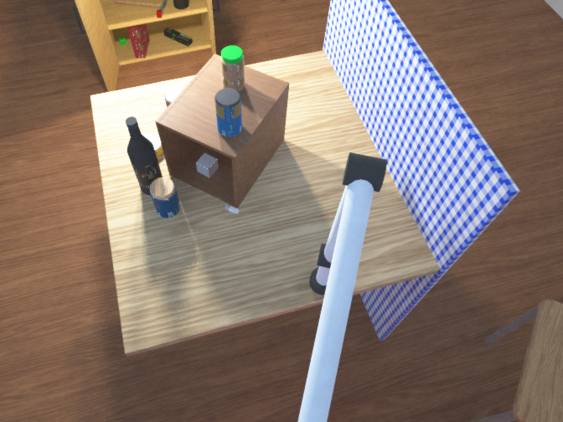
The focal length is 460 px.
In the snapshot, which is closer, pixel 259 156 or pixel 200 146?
pixel 259 156

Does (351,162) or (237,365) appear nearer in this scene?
(351,162)

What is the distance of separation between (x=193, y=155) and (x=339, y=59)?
641 mm

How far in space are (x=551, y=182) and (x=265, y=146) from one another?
69.73 inches

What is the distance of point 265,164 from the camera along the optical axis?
1.475 meters

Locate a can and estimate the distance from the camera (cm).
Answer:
(229,112), 113.5 cm

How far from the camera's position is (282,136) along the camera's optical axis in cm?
152.0

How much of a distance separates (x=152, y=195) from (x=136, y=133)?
7.24 inches

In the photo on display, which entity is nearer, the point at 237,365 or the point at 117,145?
the point at 117,145

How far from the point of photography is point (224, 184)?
143.6cm

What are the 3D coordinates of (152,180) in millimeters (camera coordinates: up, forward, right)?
(92, 1352, -385)

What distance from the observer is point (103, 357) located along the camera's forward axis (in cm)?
185.2

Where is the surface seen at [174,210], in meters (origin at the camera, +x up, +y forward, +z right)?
(0.001, 1.353, -0.319)

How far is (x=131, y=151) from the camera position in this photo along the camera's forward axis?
1.242m

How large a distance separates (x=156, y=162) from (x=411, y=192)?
0.759 m

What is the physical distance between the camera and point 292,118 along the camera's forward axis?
1606 millimetres

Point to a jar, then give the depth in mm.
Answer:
(164, 198), 1281 mm

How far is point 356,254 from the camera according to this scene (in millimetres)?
747

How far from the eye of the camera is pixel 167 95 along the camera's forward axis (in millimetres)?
1484

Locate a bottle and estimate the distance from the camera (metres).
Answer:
(142, 156), 1.252 metres
